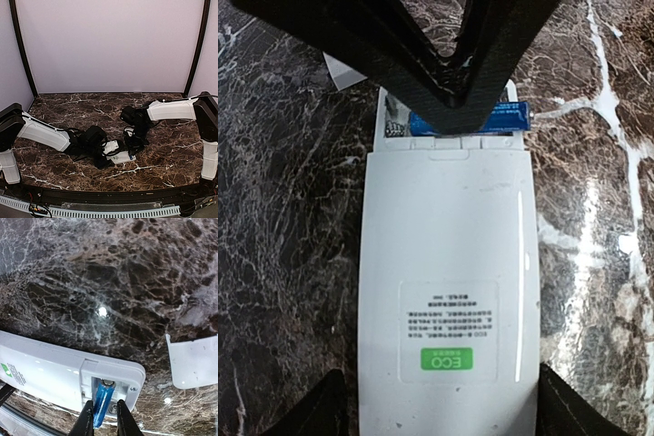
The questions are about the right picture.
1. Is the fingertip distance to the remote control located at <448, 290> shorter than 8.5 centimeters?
yes
